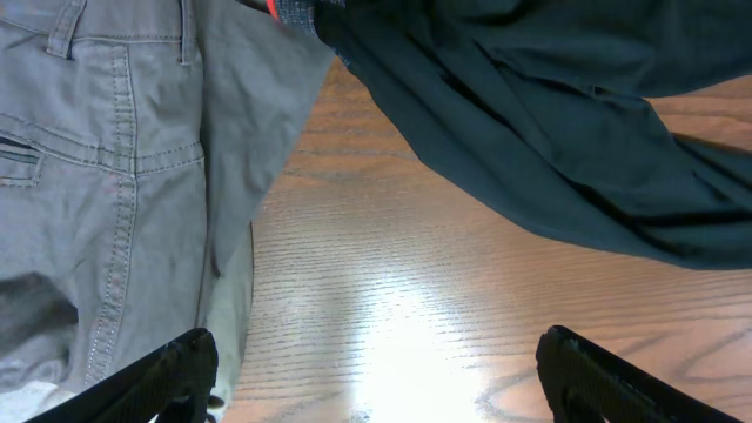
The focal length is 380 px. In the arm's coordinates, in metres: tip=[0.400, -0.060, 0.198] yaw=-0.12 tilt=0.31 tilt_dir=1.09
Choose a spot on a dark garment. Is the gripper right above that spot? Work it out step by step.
Dark garment: at (508, 81)
Where the gripper would land: (347, 210)
Offset right in the picture ≈ 0.119 m
Offset up in the picture ≈ 0.099 m
Picture right, in the arm's axes = (cos(yaw), sin(yaw)) = (cos(-0.12), sin(-0.12)) = (0.993, -0.120)
Picture up, in the arm's axes = (-sin(yaw), cos(yaw)) = (0.120, 0.993)
Move = offset right × picture right + offset up × picture up = 0.119 × (0.993, -0.120) + 0.099 × (0.120, 0.993) = (0.130, 0.084) m
New position = tip + move = (0.400, -0.060) + (0.130, 0.084) = (0.530, 0.024) m
Distance to move = √(0.130² + 0.084²) = 0.155 m
Lined up (within 0.02 m)? 0.155 ≥ 0.02, so no
